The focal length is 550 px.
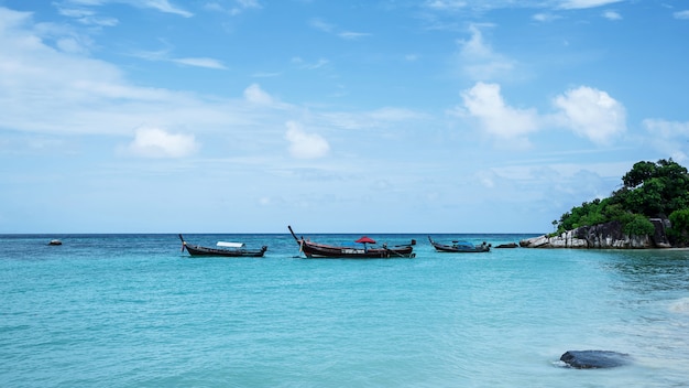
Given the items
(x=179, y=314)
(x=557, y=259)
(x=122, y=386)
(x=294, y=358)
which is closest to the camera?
(x=122, y=386)

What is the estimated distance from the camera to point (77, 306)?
20.8m

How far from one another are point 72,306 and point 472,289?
17361 millimetres

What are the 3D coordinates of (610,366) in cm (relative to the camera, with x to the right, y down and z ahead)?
(560, 363, 1153)

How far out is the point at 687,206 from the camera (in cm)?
6166

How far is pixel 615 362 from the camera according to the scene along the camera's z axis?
38.7 feet

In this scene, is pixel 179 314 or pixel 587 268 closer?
pixel 179 314

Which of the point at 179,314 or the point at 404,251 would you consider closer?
the point at 179,314

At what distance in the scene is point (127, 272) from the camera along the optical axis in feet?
119

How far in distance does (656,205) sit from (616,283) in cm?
4084

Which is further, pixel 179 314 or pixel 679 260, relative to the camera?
pixel 679 260

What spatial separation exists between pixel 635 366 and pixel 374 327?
719 centimetres

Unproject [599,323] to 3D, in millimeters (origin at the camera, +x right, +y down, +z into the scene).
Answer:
(7816, 3967, 16781)

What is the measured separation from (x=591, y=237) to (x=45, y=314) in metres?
60.6

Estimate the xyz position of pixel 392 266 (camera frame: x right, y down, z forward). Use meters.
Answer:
(3.80, 5.72, 43.38)

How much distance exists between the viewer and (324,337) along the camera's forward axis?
15258mm

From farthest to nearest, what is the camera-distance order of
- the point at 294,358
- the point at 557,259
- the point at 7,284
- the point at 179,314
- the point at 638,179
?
the point at 638,179 → the point at 557,259 → the point at 7,284 → the point at 179,314 → the point at 294,358

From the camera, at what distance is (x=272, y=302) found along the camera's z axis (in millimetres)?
22203

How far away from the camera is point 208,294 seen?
975 inches

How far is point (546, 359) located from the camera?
1254 cm

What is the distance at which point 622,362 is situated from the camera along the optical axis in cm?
1184

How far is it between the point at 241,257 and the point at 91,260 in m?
13.6

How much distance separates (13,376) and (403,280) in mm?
22251
